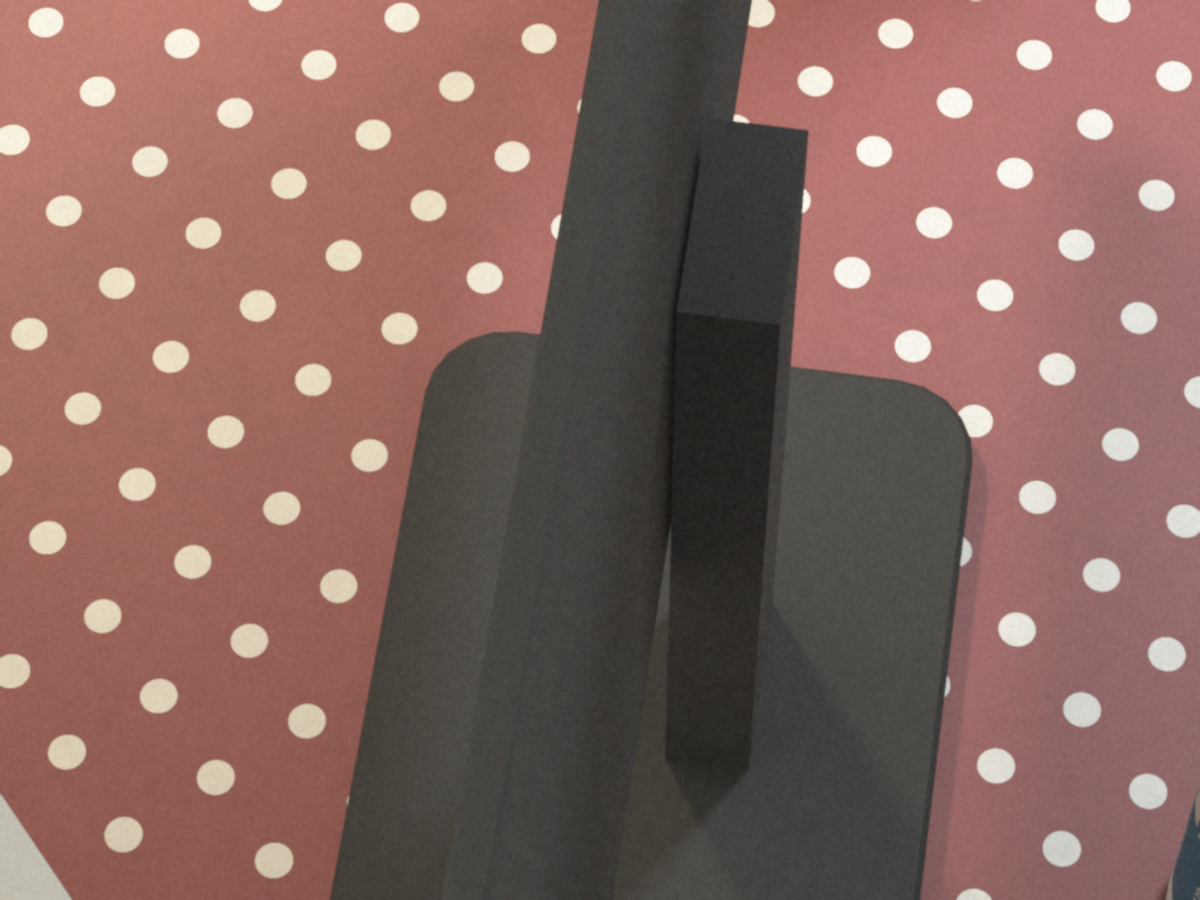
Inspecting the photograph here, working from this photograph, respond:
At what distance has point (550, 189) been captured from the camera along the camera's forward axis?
1366 mm

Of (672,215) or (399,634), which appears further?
(399,634)

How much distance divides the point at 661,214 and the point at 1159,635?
39.8 cm

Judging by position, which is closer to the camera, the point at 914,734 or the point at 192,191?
the point at 914,734

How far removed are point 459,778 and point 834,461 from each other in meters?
0.15

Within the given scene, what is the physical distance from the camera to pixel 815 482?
1.31 metres

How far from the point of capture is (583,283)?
0.77 metres

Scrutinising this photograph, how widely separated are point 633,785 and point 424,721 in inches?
2.57

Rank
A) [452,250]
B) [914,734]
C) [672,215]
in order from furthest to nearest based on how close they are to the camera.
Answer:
[452,250] > [914,734] > [672,215]

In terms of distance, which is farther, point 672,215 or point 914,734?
point 914,734

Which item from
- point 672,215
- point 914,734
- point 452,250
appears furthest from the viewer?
point 452,250

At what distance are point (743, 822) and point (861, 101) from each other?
0.26 m

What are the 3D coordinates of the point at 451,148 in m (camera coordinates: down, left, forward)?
(-0.097, 0.048, 1.374)

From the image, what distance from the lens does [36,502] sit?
4.316 ft

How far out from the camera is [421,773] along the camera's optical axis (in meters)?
1.26

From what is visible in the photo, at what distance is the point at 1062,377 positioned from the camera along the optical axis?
1.33 metres

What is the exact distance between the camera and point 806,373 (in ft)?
4.34

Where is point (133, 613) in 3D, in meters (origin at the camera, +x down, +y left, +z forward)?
(0.050, 0.141, 1.298)

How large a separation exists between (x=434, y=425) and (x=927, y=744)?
0.598 ft

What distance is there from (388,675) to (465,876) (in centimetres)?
55.8

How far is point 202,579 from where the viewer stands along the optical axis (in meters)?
1.30

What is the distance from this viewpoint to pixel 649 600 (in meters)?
1.10

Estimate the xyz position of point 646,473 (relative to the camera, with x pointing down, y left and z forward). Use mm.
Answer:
(6, -11, 1013)
